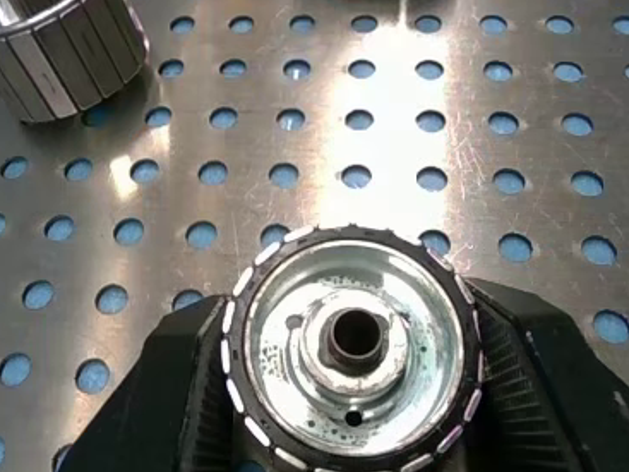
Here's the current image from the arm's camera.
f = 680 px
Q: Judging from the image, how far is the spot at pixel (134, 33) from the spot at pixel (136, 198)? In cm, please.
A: It's about 4.1 cm.
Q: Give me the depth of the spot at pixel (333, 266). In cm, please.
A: I'd estimate 10.3 cm.
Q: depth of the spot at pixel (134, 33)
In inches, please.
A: Its depth is about 5.9 in.
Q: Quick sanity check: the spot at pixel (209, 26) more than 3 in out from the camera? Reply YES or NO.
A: YES
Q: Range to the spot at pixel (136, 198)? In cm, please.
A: Approximately 13.8 cm.
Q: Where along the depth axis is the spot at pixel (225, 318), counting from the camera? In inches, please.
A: Its depth is about 3.9 in.
